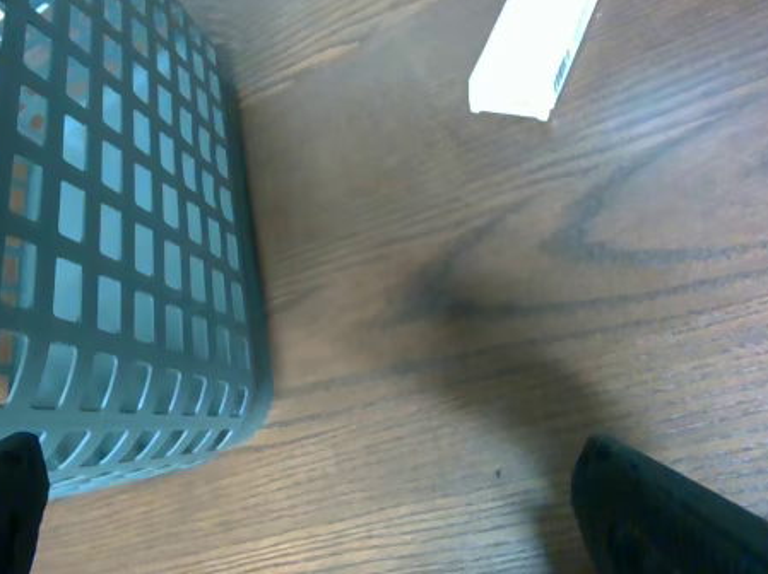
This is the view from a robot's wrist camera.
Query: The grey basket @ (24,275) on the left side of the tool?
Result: yes
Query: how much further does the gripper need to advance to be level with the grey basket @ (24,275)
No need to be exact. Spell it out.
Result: ten centimetres
